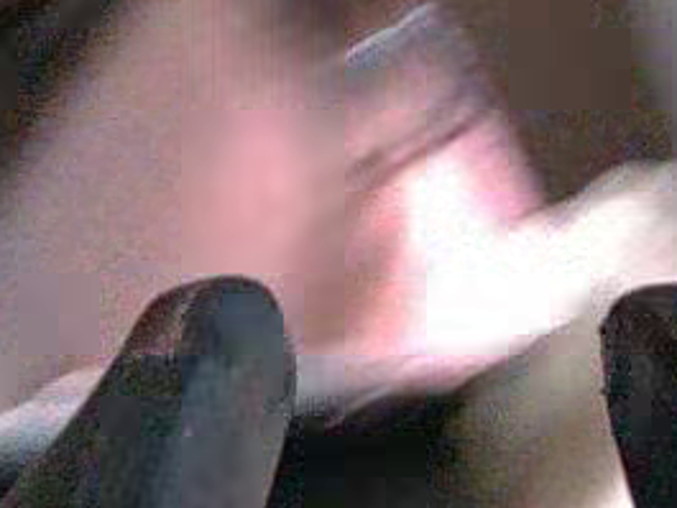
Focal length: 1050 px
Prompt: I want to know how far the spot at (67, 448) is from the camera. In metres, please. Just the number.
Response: 0.072

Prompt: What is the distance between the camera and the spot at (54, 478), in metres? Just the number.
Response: 0.069

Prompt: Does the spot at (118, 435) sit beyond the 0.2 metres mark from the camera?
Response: No

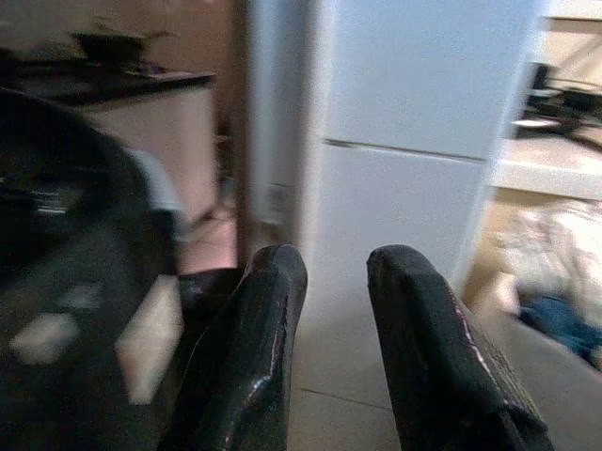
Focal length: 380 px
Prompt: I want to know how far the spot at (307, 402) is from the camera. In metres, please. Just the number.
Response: 0.420

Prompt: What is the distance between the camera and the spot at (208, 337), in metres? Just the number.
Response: 0.065

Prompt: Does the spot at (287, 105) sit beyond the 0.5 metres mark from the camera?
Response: No

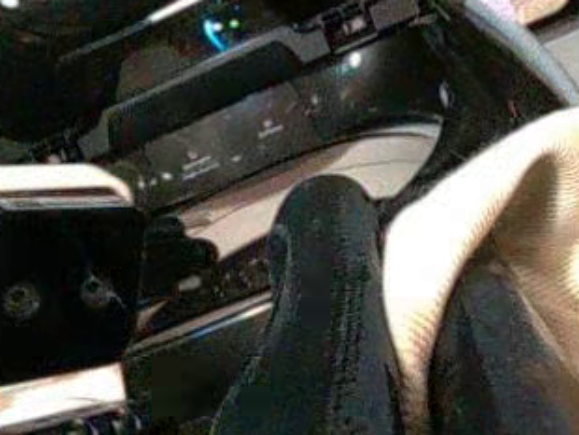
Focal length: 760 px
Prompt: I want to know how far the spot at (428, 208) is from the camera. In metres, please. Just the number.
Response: 0.084

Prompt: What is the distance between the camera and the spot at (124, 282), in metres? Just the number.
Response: 0.185

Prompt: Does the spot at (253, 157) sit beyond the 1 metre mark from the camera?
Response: No

